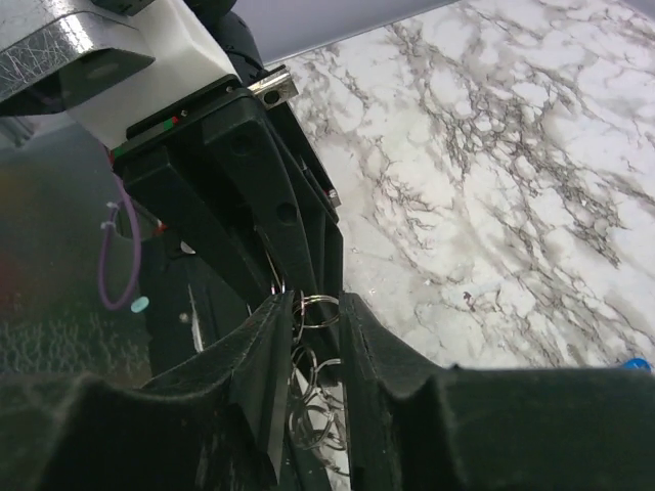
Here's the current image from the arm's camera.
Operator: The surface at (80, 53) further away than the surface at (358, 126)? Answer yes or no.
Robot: no
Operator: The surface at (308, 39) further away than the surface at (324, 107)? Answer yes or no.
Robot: yes
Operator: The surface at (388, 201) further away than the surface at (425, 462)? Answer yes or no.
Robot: yes
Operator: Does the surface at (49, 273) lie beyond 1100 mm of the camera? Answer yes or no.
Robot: no
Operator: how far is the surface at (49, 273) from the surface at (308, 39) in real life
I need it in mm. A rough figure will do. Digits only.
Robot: 587
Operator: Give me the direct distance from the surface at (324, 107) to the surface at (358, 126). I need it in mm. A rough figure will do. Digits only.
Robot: 70
